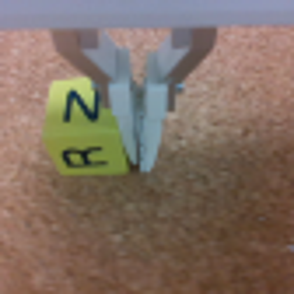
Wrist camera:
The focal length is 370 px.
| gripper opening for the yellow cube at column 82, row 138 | 3.0 cm. |
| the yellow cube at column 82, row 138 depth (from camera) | 15.7 cm. |
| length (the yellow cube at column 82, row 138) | 4.5 cm. |
